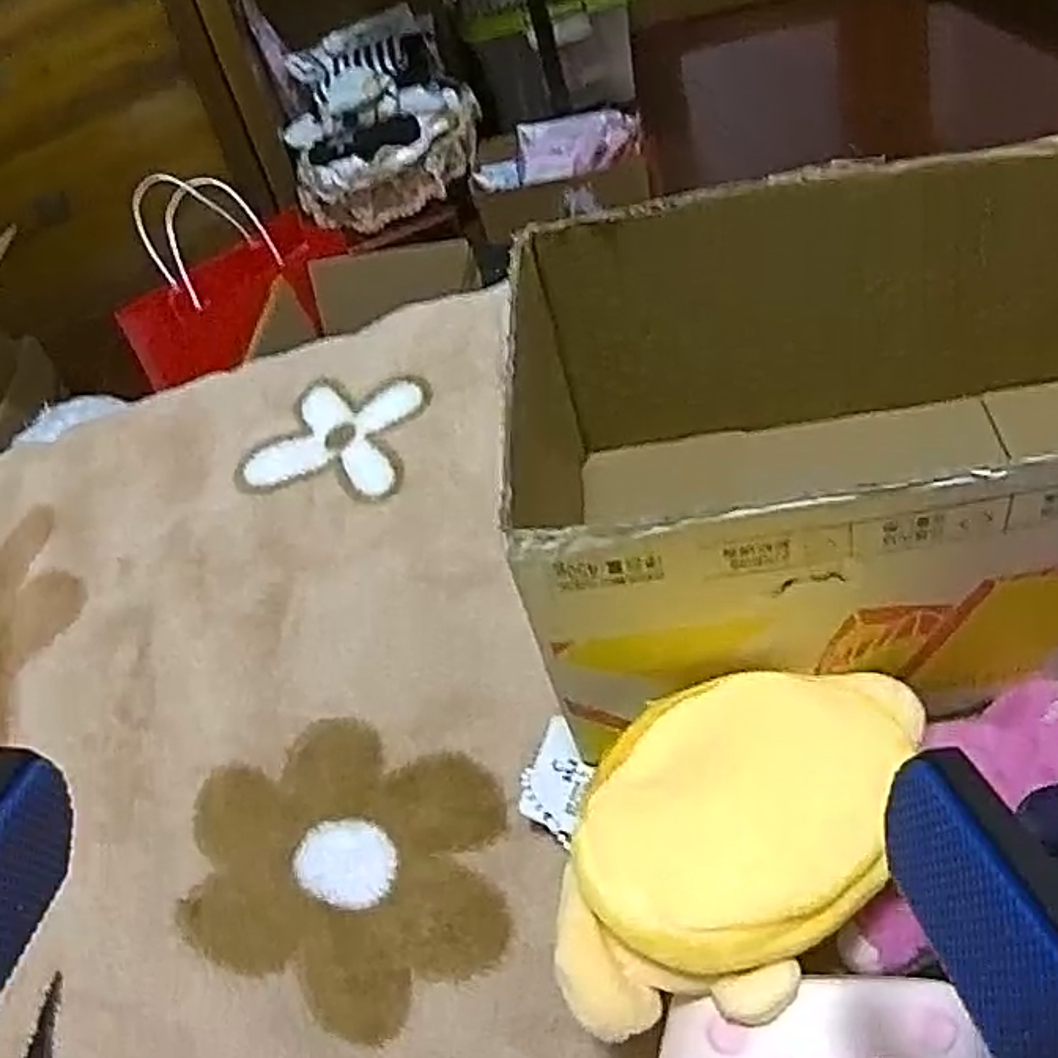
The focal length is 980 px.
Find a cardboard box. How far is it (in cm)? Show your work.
Position in the image: (356, 290)
Opposite edges: (261, 318), (473, 255)
Span in the image = √((473 − 261)² + (318 − 255)²) = 221 px
True span ≈ 20.7 cm
Depth = focal length × true span / span in the image = 980 × 20.7 / 221 = 91.8 cm
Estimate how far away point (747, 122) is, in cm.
155.5
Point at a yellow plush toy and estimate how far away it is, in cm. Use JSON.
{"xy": [732, 824], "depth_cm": 20.3}
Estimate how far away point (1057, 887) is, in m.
0.07
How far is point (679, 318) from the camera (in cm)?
34.3
